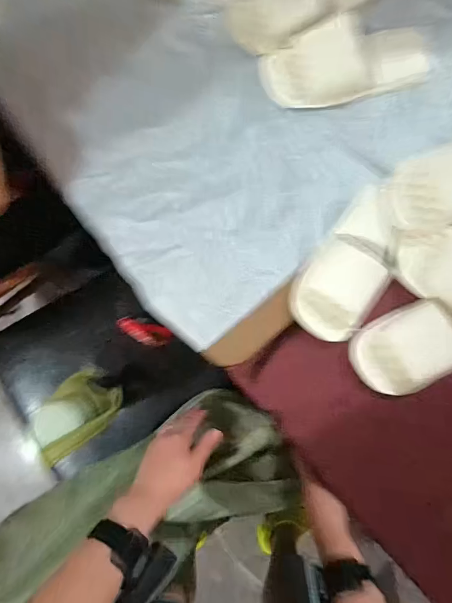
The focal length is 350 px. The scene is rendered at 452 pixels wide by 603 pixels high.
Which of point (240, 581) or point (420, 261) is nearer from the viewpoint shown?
point (420, 261)

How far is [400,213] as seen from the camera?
0.51 metres

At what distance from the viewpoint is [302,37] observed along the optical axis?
53.1 cm

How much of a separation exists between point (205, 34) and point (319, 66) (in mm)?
186

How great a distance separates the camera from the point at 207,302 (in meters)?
0.51

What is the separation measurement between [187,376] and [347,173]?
483 mm

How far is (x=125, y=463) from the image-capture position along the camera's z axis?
544 mm

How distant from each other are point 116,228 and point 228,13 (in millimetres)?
385

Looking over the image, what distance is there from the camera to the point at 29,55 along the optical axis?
0.53 metres

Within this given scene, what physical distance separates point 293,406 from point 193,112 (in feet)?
1.56

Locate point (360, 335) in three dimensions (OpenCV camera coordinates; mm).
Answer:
(189, 48, 489)

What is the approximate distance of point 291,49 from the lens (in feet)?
1.76

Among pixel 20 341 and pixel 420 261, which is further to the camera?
pixel 20 341

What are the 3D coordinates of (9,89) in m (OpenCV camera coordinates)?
(-0.326, -0.320, 0.521)

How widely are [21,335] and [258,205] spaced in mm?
578

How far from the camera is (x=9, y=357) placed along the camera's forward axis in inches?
29.66

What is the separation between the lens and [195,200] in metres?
0.52

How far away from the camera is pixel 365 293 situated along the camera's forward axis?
48.5cm

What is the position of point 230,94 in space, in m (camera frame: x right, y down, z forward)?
(0.007, -0.326, 0.545)

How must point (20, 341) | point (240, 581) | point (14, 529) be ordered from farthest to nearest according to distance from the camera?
1. point (240, 581)
2. point (20, 341)
3. point (14, 529)

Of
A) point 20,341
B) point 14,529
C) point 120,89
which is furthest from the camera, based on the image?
point 20,341

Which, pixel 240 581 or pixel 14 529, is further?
pixel 240 581

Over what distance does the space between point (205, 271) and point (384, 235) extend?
27.2cm
